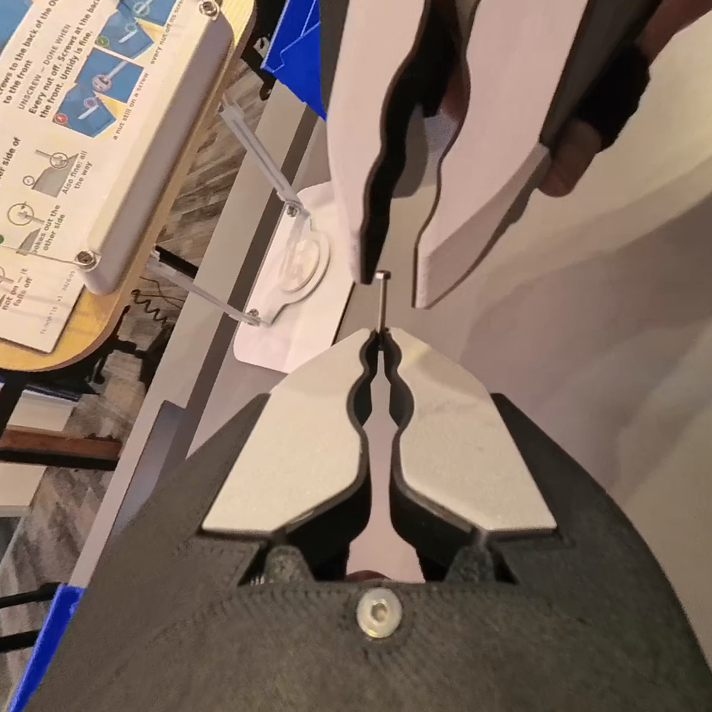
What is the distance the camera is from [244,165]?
2.072ft

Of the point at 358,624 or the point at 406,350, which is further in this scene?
the point at 406,350

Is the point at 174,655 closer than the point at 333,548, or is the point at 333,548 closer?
the point at 174,655

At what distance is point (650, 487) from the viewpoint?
15.7 cm

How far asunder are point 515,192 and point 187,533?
108mm

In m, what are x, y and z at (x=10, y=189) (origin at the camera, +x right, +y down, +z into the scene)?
(-0.219, -0.106, 0.251)

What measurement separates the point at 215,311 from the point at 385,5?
1.497 ft

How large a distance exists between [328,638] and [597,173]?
28.5cm

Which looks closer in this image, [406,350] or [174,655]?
[174,655]

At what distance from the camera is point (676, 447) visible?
0.510ft

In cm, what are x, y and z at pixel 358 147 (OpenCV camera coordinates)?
(0.1, -6.6, 11.6)

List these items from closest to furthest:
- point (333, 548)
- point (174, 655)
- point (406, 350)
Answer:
point (174, 655) → point (333, 548) → point (406, 350)

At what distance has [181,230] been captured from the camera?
129.57 inches

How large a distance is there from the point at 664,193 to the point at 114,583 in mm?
284

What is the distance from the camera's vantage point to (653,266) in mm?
186

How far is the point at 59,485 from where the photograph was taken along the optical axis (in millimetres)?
3043

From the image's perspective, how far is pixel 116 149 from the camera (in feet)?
0.85

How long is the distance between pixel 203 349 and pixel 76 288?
26.0cm

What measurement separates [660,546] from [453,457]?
0.15 m

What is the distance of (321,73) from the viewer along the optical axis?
0.388ft

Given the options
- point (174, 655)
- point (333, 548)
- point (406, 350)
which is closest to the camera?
point (174, 655)

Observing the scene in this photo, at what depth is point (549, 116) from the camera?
0.282 ft

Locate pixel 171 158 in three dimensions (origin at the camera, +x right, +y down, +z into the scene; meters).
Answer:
(-0.124, -0.134, 0.259)
